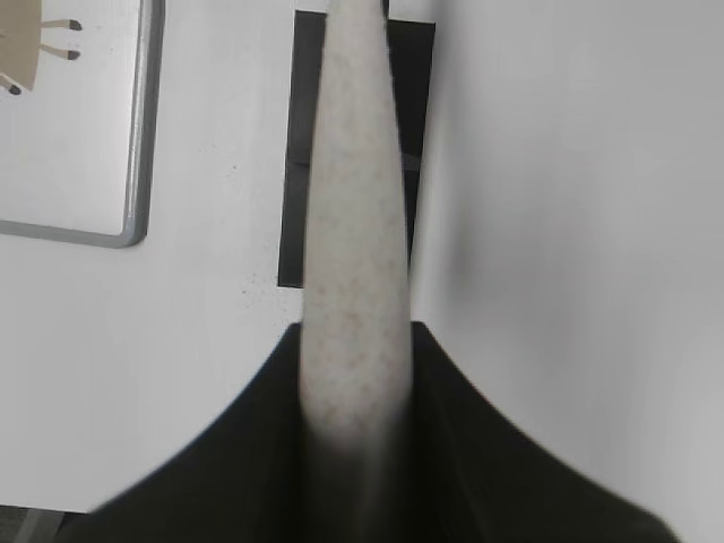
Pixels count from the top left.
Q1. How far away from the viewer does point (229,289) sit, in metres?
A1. 0.339 metres

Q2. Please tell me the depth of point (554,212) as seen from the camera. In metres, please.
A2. 0.332 metres

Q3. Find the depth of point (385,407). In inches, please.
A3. 3.5 inches

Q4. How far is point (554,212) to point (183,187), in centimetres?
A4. 22.1 centimetres

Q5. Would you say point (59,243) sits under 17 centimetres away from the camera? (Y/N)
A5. N

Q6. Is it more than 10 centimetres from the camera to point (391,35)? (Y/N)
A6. Y

